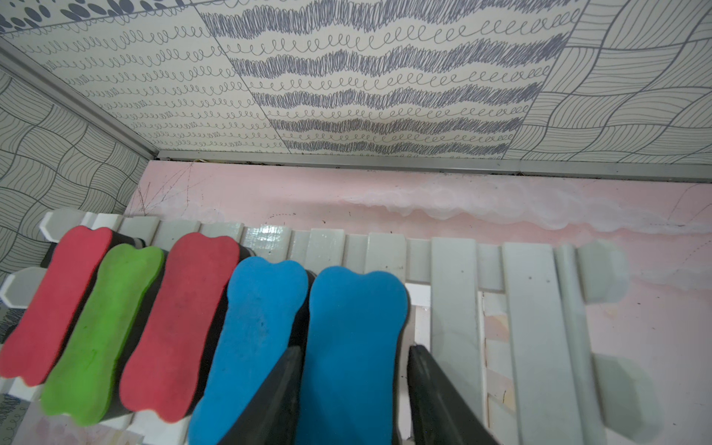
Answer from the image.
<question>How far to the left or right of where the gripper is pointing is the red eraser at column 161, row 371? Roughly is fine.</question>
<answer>I'd say 8cm left.</answer>
